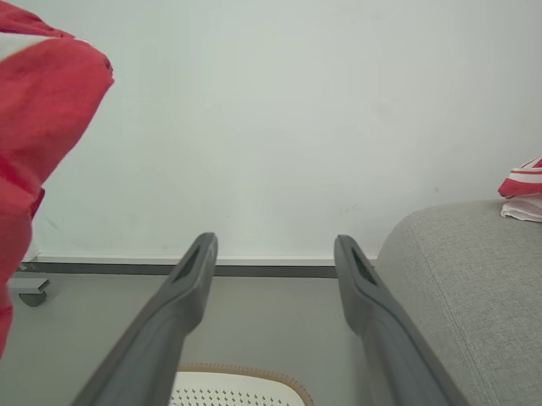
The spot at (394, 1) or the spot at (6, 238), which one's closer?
the spot at (6, 238)
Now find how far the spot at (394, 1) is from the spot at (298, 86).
0.21 m
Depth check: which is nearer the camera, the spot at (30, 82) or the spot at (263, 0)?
the spot at (30, 82)
